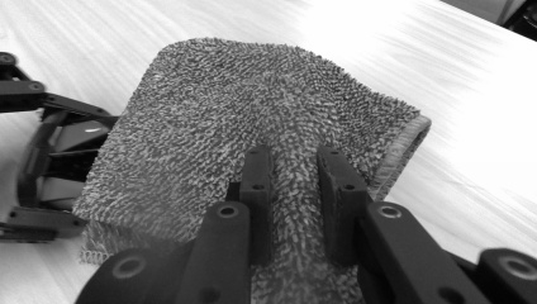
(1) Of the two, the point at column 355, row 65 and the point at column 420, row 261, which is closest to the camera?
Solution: The point at column 420, row 261 is nearer the lens.
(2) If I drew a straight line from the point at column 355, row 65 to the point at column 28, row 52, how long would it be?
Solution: Approximately 295 mm.
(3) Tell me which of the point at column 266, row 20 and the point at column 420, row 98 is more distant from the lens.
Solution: The point at column 266, row 20 is deeper.
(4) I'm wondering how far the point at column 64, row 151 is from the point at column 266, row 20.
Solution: Looks like 207 mm.
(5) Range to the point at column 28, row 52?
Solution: The depth is 249 mm.
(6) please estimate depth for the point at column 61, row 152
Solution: 166 mm.
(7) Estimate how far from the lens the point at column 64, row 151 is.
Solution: Its depth is about 168 mm.
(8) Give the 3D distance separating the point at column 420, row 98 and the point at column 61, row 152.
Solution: Roughly 261 mm in a straight line.
